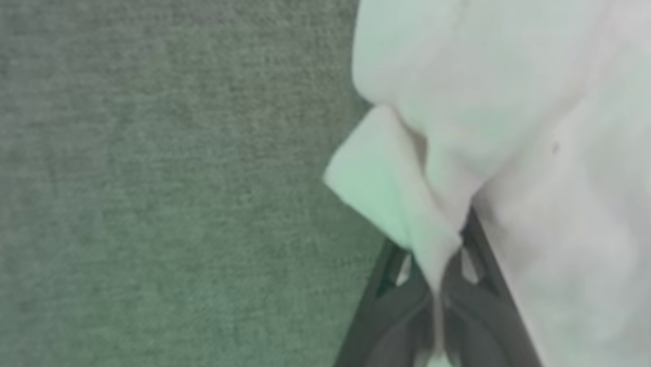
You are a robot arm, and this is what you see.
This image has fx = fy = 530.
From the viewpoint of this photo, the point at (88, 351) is 0.109 meters away.
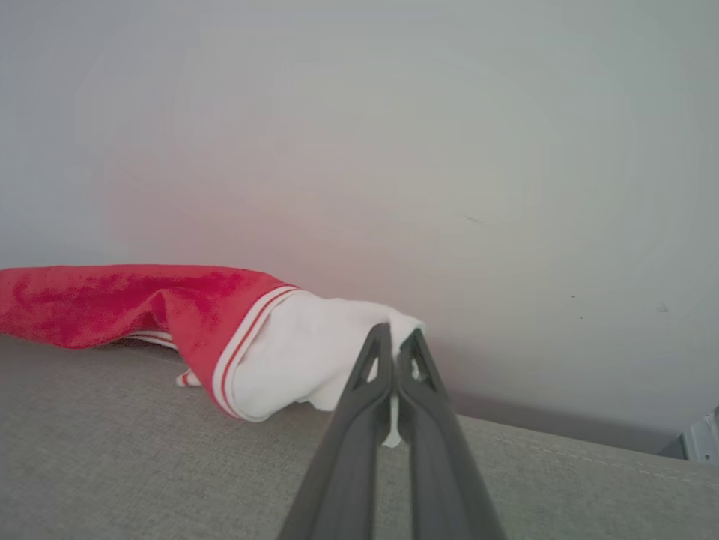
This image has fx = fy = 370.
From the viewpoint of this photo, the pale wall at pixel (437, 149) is 0.221 meters away.
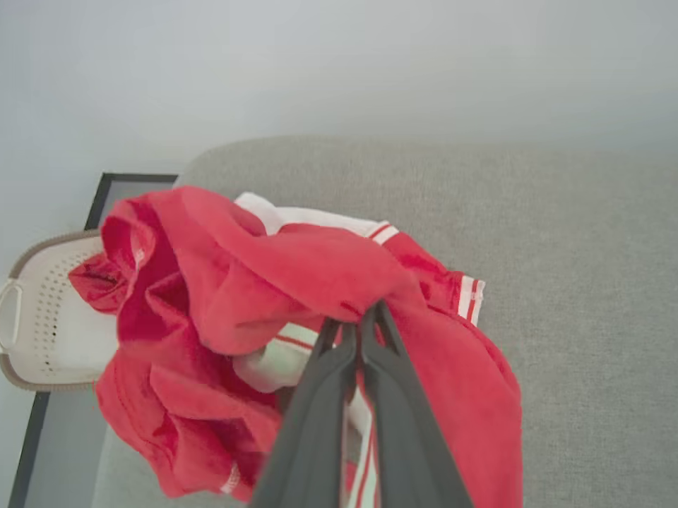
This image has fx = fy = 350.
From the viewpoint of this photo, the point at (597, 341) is 0.251 meters away.
